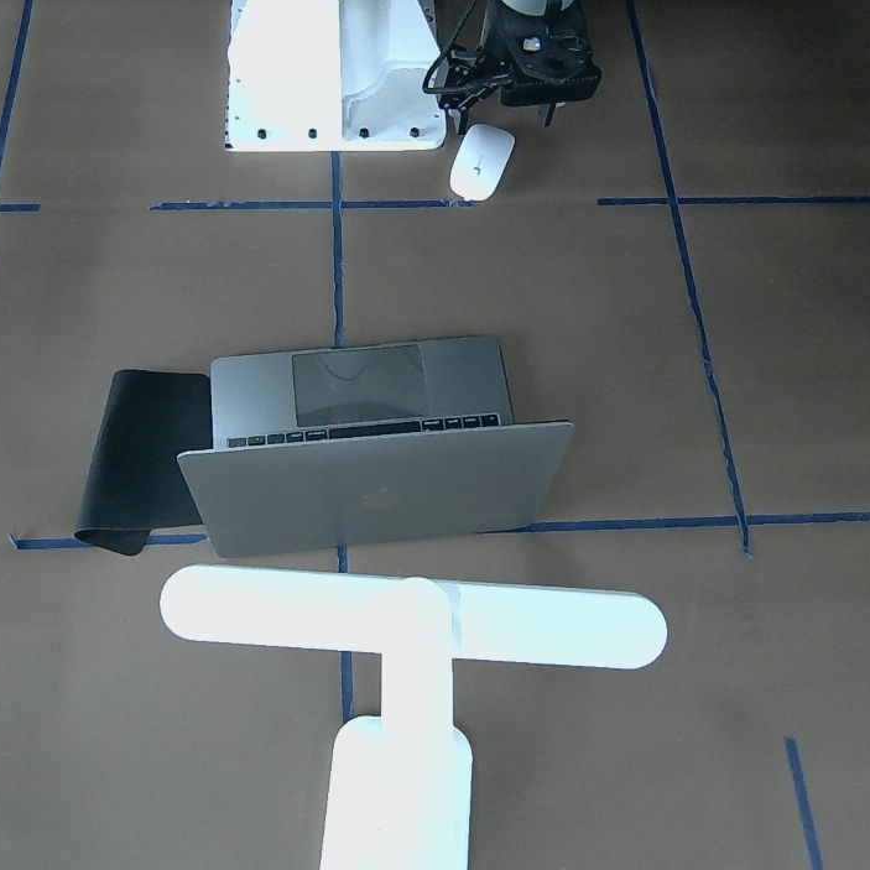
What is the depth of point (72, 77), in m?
1.065
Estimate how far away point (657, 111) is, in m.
1.074
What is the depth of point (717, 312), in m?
0.964
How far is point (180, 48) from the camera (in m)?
1.083
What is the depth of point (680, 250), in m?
0.994
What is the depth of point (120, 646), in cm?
78.3
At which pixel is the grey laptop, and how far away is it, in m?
(308, 452), 0.650 m
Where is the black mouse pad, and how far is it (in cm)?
(136, 485), 83.8 cm
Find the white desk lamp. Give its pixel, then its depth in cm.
(399, 791), 42.3 cm
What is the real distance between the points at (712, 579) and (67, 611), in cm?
61.6
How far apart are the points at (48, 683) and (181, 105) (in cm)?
69.1
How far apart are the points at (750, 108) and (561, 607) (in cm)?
87.1
